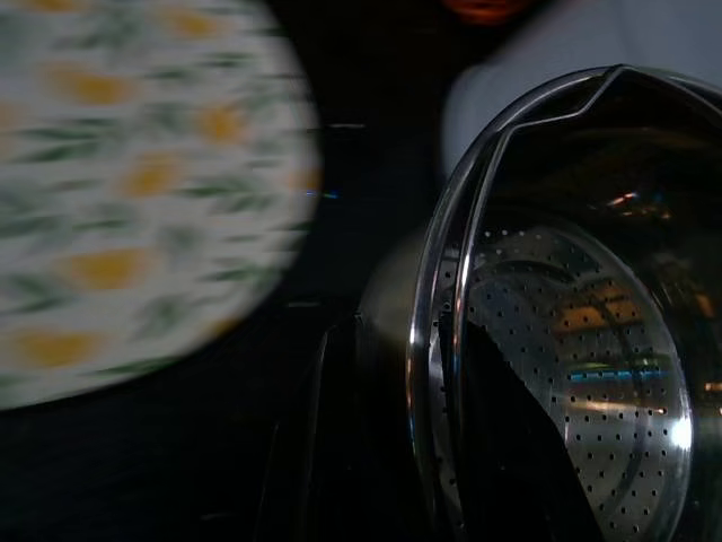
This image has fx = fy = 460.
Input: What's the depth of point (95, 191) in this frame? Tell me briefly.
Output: Roughly 19.1 cm.
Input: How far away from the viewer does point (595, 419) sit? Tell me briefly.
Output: Roughly 17.5 cm from the viewpoint.
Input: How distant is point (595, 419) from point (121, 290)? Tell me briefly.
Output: That's roughly 19.2 cm.
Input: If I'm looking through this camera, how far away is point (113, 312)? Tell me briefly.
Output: It's about 17.9 cm away.
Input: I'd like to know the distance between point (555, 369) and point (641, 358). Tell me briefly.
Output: Somewhere around 4.1 cm.
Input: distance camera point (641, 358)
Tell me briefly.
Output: Depth: 18.4 cm.
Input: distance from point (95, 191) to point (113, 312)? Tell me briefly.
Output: The distance is about 5.2 cm.
